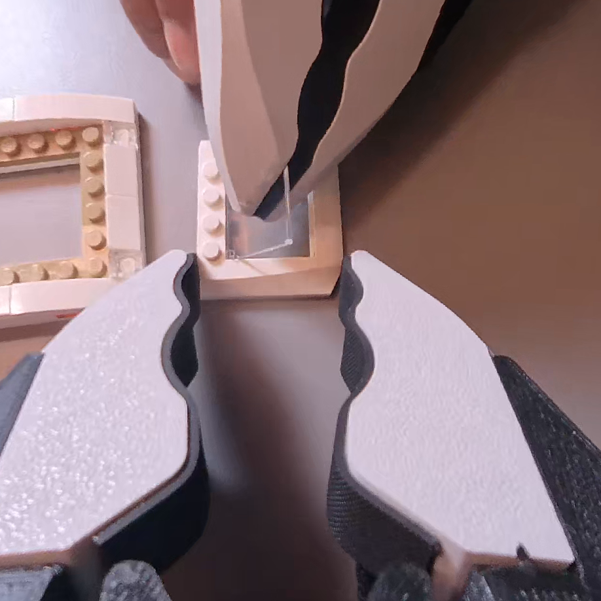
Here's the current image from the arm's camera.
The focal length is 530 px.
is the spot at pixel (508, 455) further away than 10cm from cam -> no
